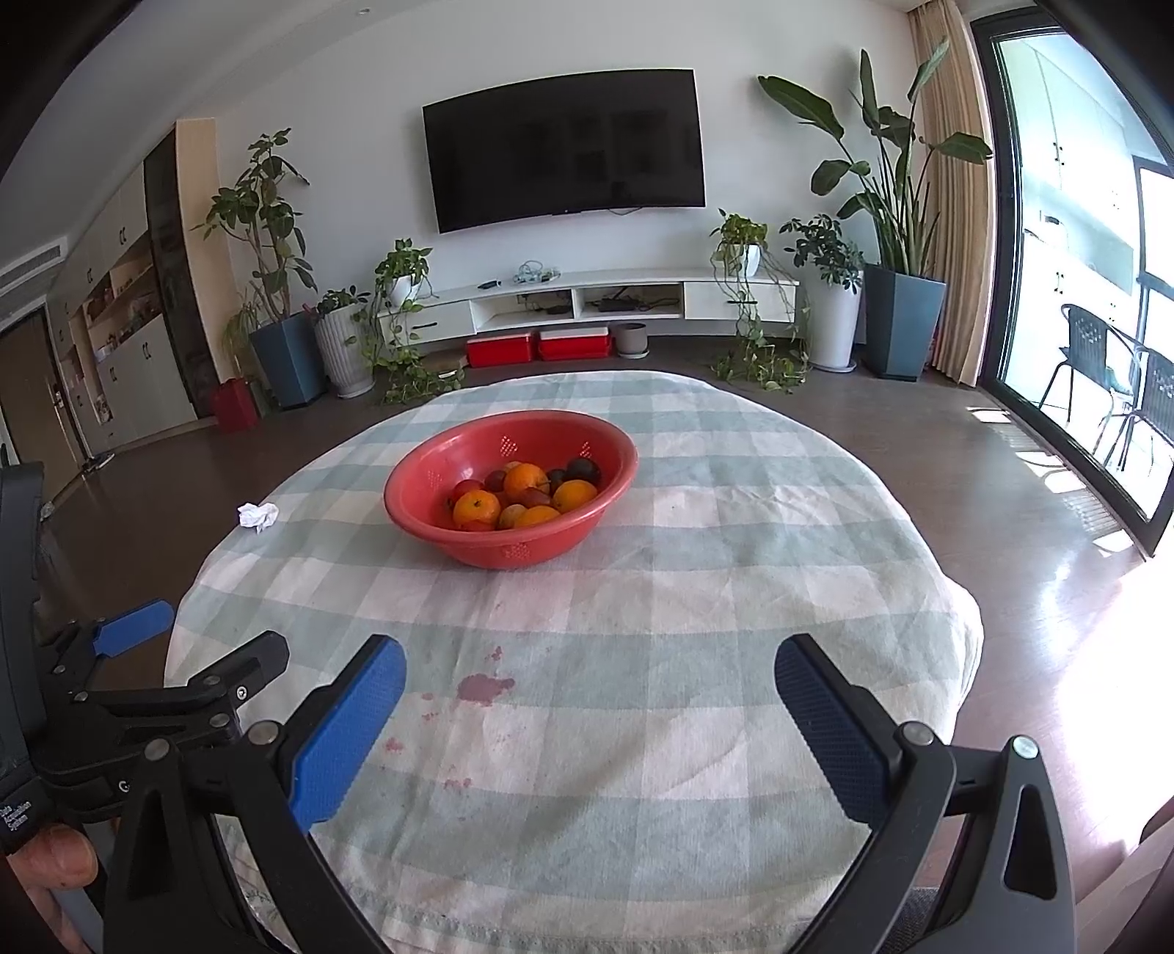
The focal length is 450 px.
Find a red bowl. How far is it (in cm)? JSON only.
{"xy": [548, 439], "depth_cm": 41.7}
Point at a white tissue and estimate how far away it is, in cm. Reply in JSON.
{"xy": [254, 514], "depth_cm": 38.7}
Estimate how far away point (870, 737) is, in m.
0.063
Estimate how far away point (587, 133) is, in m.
1.609
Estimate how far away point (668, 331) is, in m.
2.285
